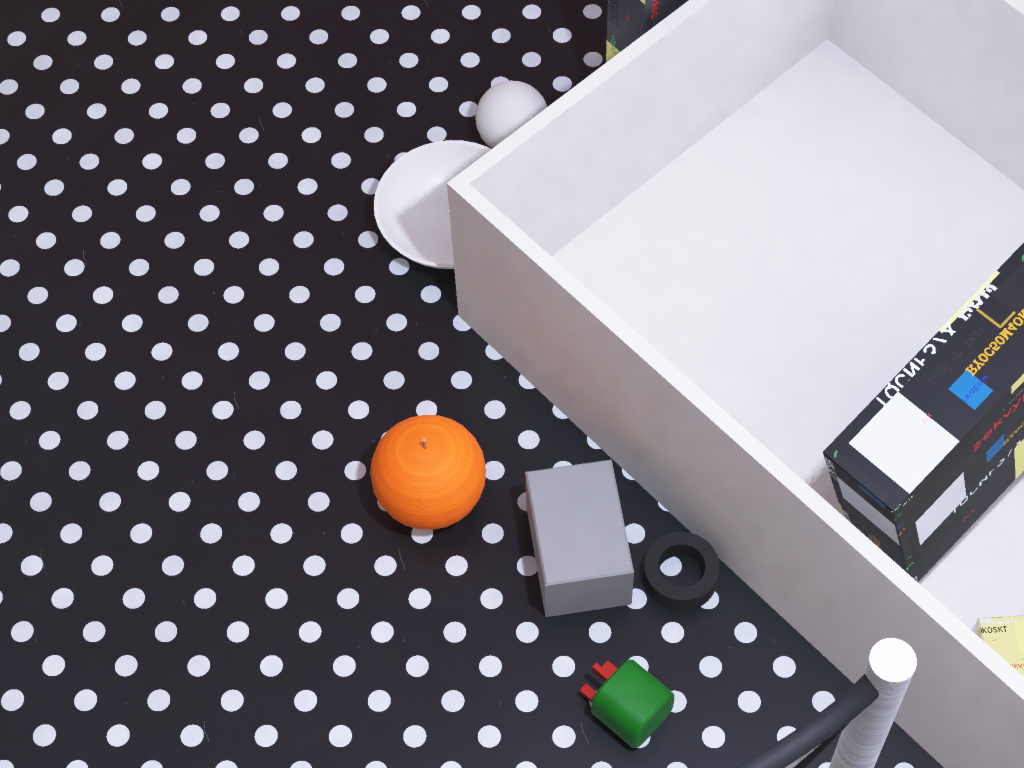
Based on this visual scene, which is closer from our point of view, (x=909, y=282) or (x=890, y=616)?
(x=890, y=616)

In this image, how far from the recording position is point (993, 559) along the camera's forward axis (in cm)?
136.1

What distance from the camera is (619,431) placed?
136.4 centimetres

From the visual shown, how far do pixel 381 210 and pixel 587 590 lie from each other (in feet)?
1.15

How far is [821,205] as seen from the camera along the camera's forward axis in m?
1.51

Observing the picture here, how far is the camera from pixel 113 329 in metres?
1.47

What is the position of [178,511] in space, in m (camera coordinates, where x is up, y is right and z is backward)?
(-0.090, -0.236, -1.396)

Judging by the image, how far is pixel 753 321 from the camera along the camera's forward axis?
4.788 feet

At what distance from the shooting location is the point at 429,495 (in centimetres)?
132.9

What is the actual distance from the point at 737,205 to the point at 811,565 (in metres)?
0.36

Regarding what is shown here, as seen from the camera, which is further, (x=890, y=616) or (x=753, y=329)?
(x=753, y=329)

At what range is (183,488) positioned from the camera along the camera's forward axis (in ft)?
4.61

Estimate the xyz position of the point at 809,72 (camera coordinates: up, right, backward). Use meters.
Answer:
(0.248, 0.237, -1.573)

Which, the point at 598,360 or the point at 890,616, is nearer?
the point at 890,616

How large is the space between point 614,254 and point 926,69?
0.28m

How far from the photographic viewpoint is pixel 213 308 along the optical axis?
1.48 meters

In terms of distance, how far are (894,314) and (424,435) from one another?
1.223ft
